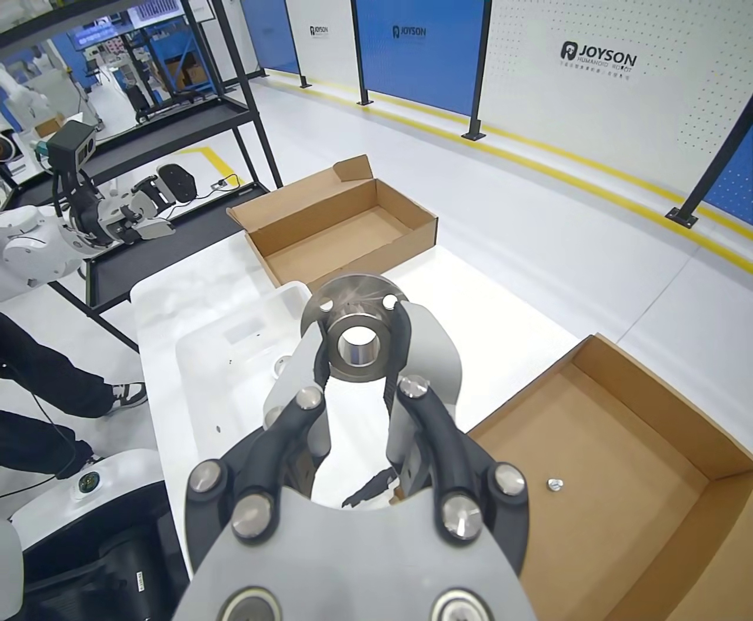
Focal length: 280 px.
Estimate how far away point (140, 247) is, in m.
1.028
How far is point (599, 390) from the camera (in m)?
0.355
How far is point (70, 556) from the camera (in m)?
0.521
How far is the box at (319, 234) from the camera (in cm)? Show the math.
Physical span: about 35.1 cm
Edge pixels: (260, 260), (406, 197)
Span in pixels = sqrt((406 - 260)^2 + (260 - 197)^2) = 159 px
Depth = focal length * physical span / span in pixels = 280 * 35.1 / 159 = 61.8 cm
